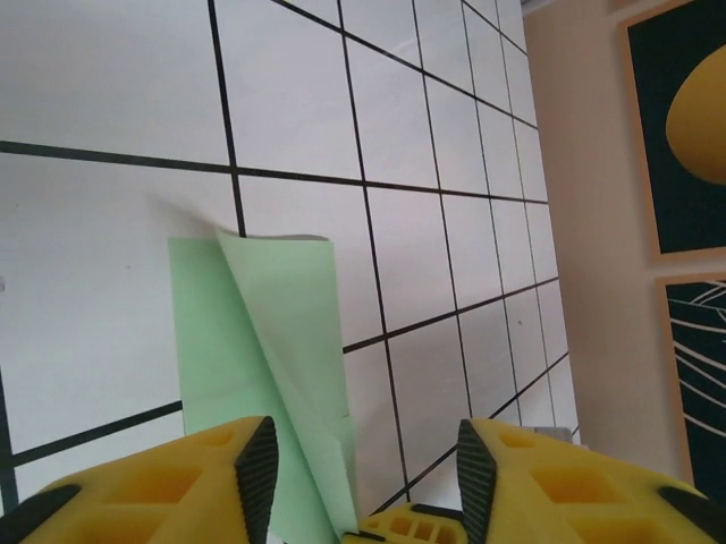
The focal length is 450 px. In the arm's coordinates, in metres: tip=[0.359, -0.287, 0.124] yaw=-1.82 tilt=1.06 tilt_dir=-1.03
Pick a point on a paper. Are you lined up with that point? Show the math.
Paper: pixel (272, 340)
Going straight down, the gripper lands at: (121, 406)
Gap right in the picture ~ 0.069 m
Gap up in the picture ~ 0.027 m
Picture right, in the arm's axes = (cos(yaw), sin(yaw)) = (cos(-1.82), sin(-1.82)) = (-0.247, -0.969)
Picture up, in the arm's axes = (-sin(yaw), cos(yaw)) = (0.969, -0.247)
Move = gap right * picture right + gap up * picture up = 0.069 * (-0.247, -0.969) + 0.027 * (0.969, -0.247) = (0.009, -0.074) m
Target = tip + move = (0.359, -0.287) + (0.009, -0.074) = (0.368, -0.361) m
Distance to move = sqrt(0.009**2 + (-0.074)**2) = 0.075 m
Lined up (within 0.02 m)? 0.075 >= 0.02, so no
